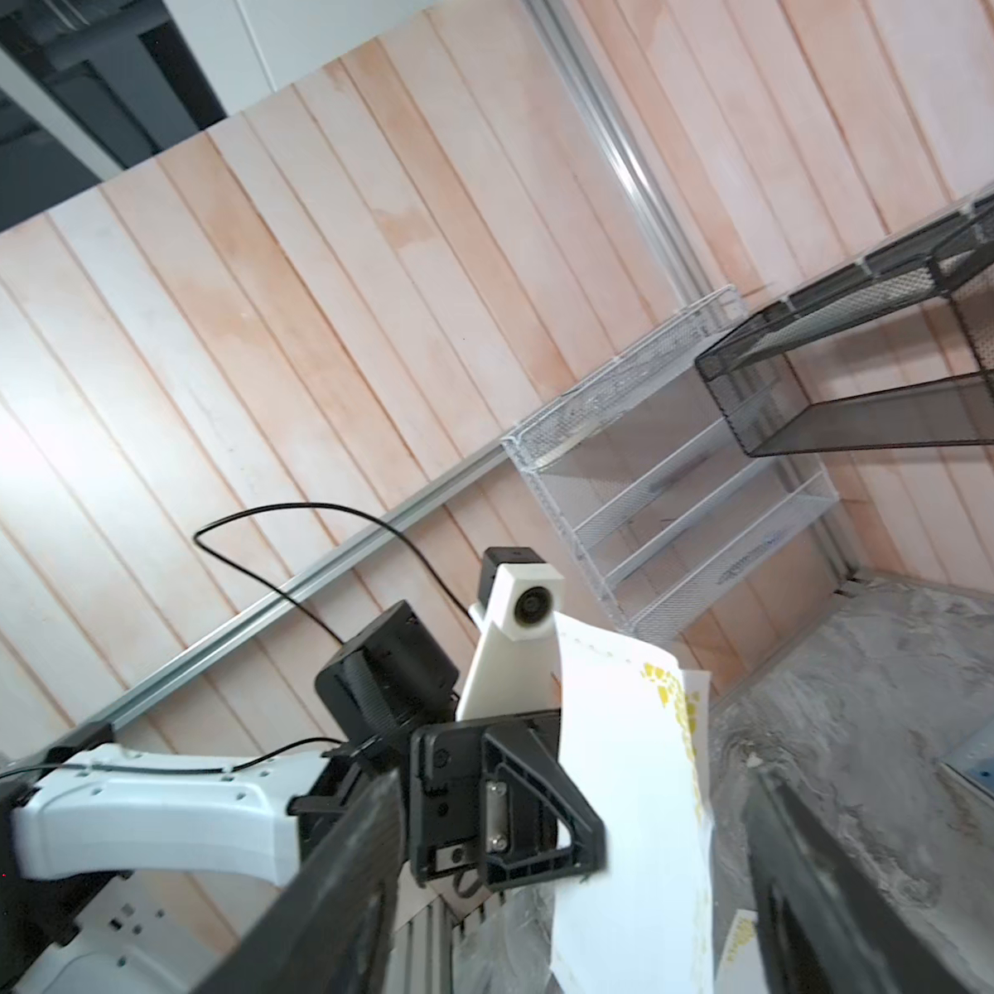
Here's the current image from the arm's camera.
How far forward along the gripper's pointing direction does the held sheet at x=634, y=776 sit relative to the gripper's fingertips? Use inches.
2.8 inches
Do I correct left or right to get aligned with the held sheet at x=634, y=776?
right
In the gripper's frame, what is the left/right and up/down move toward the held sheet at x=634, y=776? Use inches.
right: 0.7 inches, then down: 3.3 inches
